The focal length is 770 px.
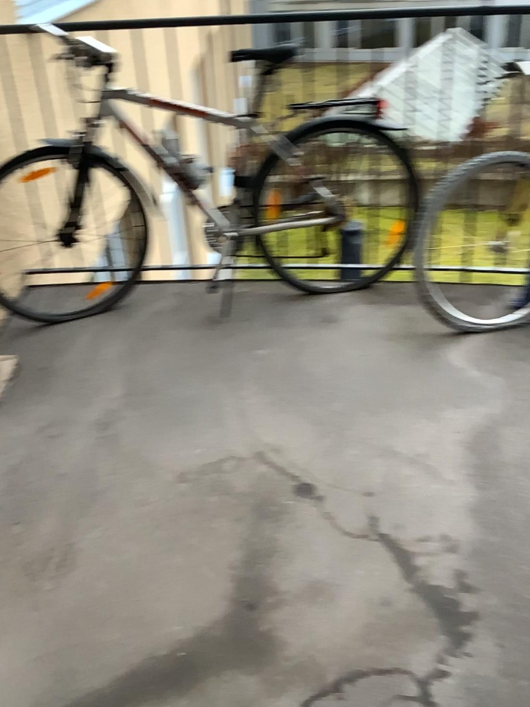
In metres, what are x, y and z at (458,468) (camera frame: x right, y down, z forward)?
(0.54, 0.32, 2.12)

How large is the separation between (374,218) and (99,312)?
1166 mm

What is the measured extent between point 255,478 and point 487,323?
3.85ft

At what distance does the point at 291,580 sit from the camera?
5.91 feet

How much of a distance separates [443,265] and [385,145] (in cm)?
51

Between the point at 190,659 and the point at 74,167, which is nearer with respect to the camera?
the point at 190,659

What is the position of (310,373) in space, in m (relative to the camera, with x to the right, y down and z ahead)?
(0.15, 0.07, 2.61)

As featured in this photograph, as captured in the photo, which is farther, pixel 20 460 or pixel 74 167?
pixel 74 167

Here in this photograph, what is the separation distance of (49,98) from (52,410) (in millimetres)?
1661

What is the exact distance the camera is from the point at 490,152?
2.65 metres

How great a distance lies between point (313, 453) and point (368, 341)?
27.3 inches

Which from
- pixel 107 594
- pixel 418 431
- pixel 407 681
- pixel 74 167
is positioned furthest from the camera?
pixel 74 167

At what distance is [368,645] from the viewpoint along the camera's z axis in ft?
5.32

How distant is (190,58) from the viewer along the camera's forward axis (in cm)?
301

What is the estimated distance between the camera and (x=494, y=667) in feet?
5.08

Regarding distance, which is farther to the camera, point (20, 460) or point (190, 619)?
point (20, 460)

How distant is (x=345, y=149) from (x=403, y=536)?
1629mm

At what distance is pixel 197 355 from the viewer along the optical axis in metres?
2.77

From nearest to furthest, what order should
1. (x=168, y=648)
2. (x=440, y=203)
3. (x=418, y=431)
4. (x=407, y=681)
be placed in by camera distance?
(x=407, y=681), (x=168, y=648), (x=418, y=431), (x=440, y=203)

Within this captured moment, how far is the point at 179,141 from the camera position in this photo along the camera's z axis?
2.93 metres

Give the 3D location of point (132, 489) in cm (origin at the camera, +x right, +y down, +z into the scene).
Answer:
(-37, 38, 213)

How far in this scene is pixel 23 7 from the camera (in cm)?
329

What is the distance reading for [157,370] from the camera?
2.69m
